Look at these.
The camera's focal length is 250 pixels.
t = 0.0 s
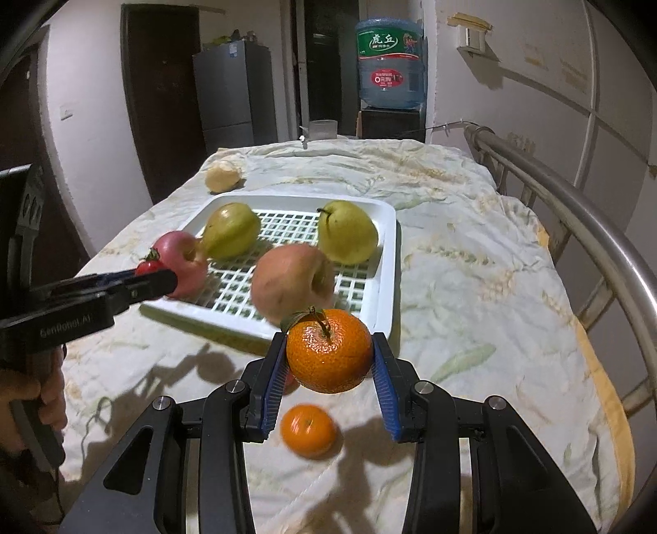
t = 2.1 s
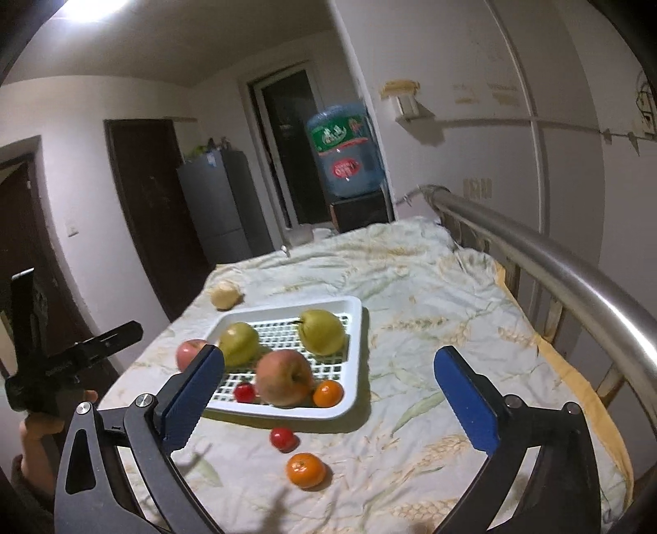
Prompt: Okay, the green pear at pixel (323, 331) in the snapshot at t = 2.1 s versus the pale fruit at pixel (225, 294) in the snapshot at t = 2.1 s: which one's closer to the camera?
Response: The green pear

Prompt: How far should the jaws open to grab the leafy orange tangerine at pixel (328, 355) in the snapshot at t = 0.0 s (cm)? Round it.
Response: 4 centimetres

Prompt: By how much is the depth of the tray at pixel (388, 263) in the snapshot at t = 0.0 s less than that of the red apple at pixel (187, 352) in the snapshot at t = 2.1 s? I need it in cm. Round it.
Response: 8 centimetres

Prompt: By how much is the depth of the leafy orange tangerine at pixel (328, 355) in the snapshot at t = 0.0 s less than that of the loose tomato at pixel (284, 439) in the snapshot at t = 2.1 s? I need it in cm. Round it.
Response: 15 centimetres

